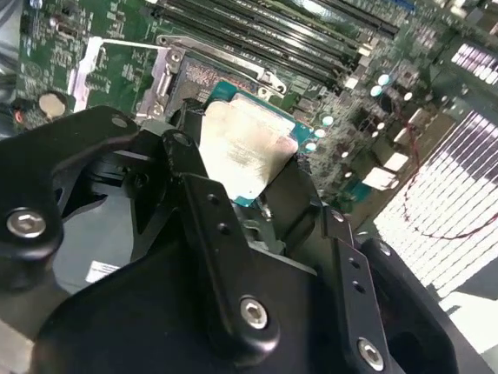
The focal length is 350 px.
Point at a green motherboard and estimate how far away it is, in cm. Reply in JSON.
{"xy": [335, 41], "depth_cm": 24.3}
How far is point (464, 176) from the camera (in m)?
0.22
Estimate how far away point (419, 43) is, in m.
0.24
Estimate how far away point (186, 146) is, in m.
0.11
